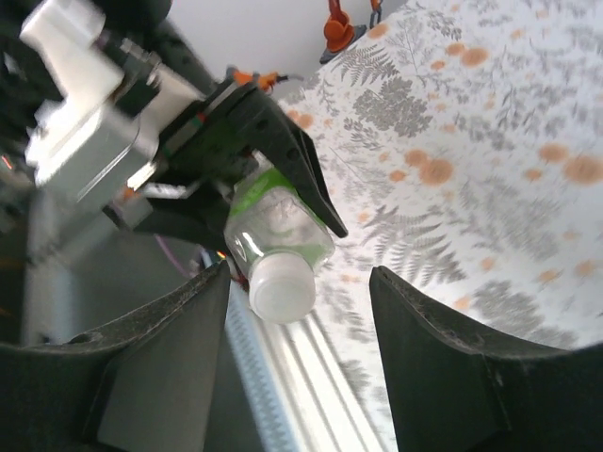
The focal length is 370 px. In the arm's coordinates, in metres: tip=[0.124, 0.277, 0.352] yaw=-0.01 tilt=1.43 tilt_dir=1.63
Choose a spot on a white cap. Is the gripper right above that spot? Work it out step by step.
White cap: at (281, 282)
Going straight down, the gripper lands at: (431, 383)
Gap right in the picture ≈ -0.020 m
Gap up in the picture ≈ 0.007 m
Picture right, in the arm's axes = (cos(yaw), sin(yaw)) = (cos(-0.01), sin(-0.01)) = (1.000, -0.010)
Picture up, in the arm's axes = (-sin(yaw), cos(yaw)) = (0.010, 1.000)
Move = gap right * picture right + gap up * picture up = -0.020 * (1.000, -0.010) + 0.007 * (0.010, 1.000) = (-0.020, 0.007) m
New position = tip + move = (0.124, 0.277) + (-0.020, 0.007) = (0.104, 0.284) m
Distance to move = sqrt((-0.020)^2 + 0.007^2) = 0.021 m
Lined up (within 0.02 m)? 0.021 >= 0.02, so no
